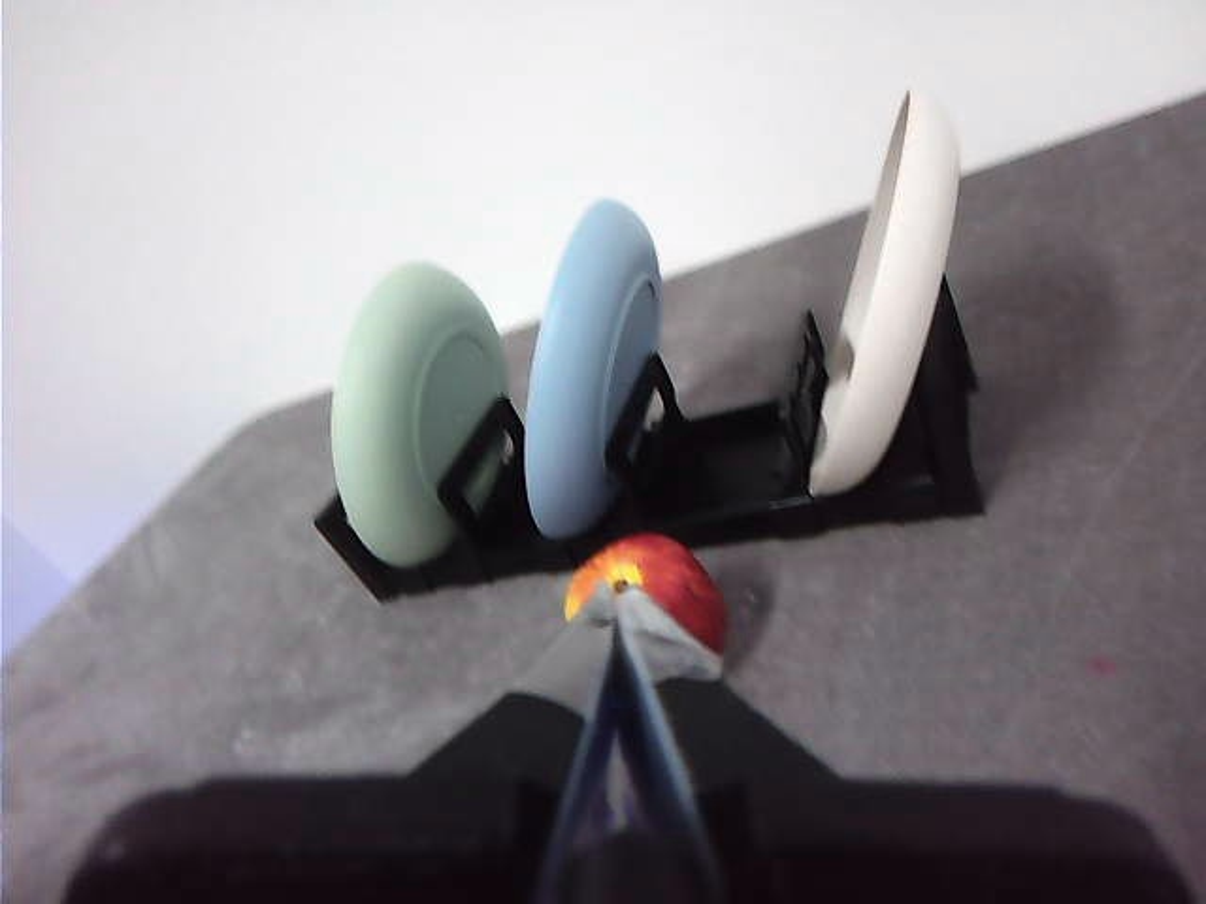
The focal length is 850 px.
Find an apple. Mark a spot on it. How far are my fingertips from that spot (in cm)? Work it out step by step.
Where the fingertips would meet: pixel (617, 613), depth ~ 13.4 cm
Apple: pixel (654, 564), depth ~ 38.1 cm
Ahead = object depth - fingertip depth = 38.1 - 13.4 = 24.7 cm
Right of the fingertips ~ 1.7 cm
Down from the fingertips ~ 2.6 cm
Distance = sqrt(ahead**2 + right**2 + down**2) = sqrt(24.7**2 + 1.7**2 + 2.6**2) = 24.9 cm
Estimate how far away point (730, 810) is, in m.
0.07
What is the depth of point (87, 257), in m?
1.00
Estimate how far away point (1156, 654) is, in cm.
31.2
